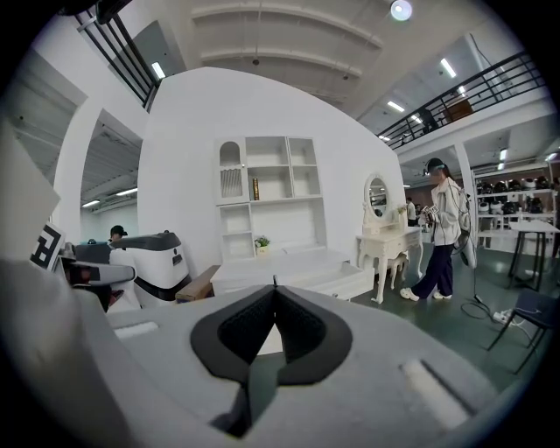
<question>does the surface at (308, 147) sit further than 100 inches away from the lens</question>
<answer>No.</answer>
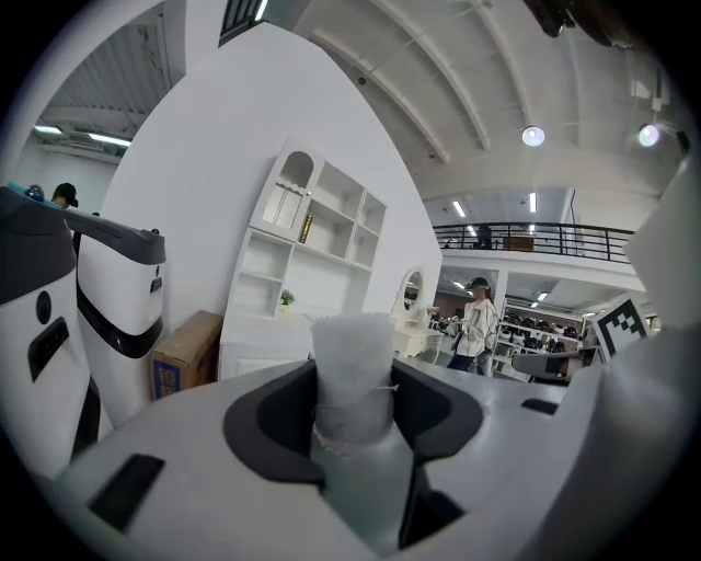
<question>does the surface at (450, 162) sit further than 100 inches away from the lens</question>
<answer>Yes.</answer>
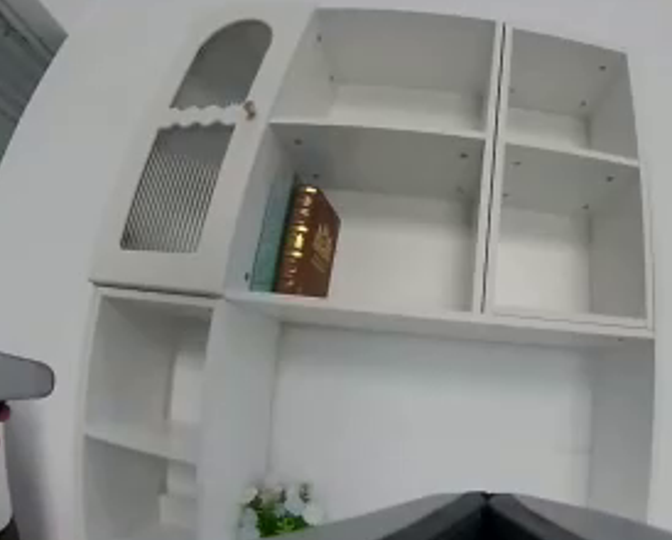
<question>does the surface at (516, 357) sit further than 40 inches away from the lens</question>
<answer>No.</answer>
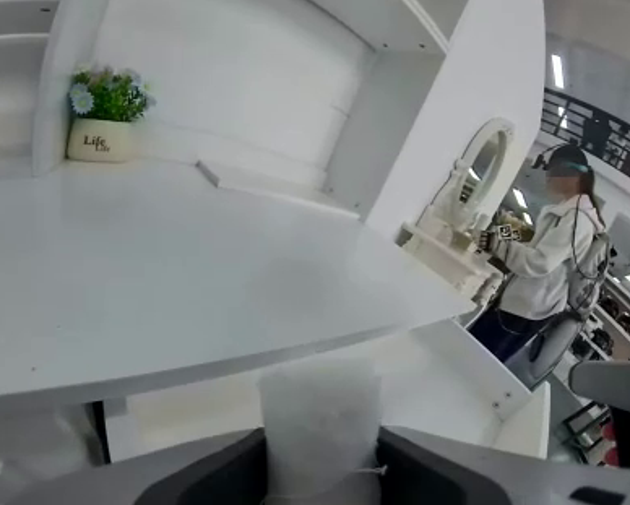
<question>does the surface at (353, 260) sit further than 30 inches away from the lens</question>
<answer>No.</answer>
